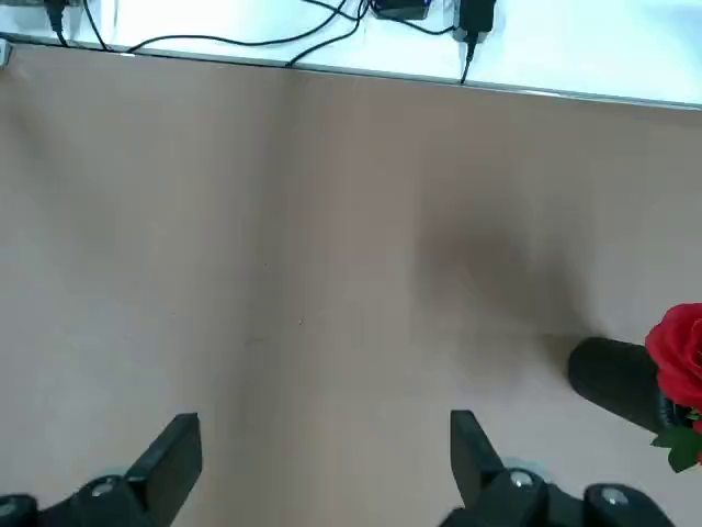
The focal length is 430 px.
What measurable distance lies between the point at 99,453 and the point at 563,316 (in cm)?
71.7

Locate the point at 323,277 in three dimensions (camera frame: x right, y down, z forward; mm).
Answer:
(-44, 18, 635)

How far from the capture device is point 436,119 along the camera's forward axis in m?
0.65

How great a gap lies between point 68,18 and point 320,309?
0.60 m

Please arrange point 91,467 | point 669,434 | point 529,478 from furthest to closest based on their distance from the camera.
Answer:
point 91,467 → point 669,434 → point 529,478

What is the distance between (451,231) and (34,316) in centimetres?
63.5

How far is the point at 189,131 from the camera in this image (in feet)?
2.11

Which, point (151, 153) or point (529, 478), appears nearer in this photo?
point (529, 478)

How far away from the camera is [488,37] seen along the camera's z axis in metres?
0.66

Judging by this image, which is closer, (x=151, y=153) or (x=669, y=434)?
(x=669, y=434)

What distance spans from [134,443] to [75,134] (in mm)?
472

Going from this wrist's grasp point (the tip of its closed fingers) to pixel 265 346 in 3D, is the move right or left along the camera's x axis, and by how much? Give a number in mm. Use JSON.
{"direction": "left", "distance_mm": 119}

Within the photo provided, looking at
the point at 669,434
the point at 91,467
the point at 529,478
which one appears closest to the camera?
the point at 529,478

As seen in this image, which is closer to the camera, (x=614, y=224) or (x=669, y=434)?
(x=669, y=434)

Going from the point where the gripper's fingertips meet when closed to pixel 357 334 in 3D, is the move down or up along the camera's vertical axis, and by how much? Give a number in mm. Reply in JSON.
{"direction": "down", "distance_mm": 48}

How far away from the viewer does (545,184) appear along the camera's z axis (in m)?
0.65

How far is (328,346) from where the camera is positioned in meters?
0.63

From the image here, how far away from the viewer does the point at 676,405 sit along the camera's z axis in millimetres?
403

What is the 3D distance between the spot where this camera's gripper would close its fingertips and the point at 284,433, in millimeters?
512

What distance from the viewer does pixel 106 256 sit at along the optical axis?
24.88 inches

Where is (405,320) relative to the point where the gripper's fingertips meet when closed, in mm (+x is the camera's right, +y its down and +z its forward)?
(87, 27, 478)

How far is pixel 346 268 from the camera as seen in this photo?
636mm

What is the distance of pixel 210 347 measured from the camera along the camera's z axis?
24.68 inches

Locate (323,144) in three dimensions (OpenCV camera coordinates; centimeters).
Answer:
(-4.5, -18.4, 64.6)

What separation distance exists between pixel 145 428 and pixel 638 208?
81.4cm

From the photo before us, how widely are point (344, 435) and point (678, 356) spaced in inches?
17.15

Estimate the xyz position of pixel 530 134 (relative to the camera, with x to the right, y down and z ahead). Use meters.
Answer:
(0.274, -0.202, 0.652)
